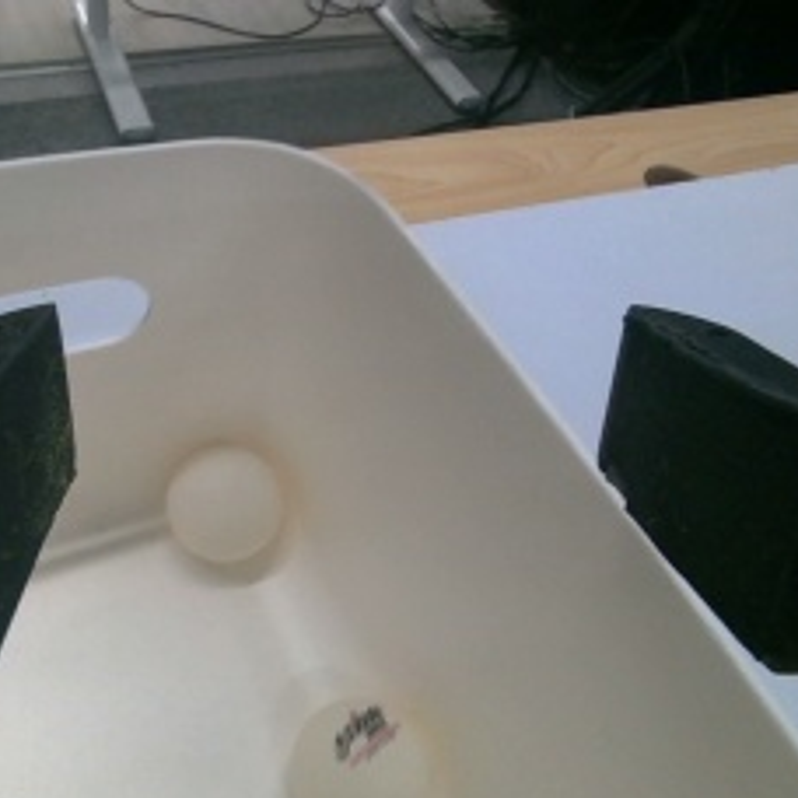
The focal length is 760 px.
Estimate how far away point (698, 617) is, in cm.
12.0
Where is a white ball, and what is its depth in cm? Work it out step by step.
Pixel: (225, 502)
Edge pixels: (166, 504), (281, 504)
Apparent size = 281 - 166 = 115 px
Physical size ≈ 4.1 cm
Depth = focal length · physical size / apparent size = 760 · 4.1 / 115 = 27.1 cm
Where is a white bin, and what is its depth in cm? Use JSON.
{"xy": [456, 600], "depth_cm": 18.8}
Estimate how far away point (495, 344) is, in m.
0.152
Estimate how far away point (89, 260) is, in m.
0.191
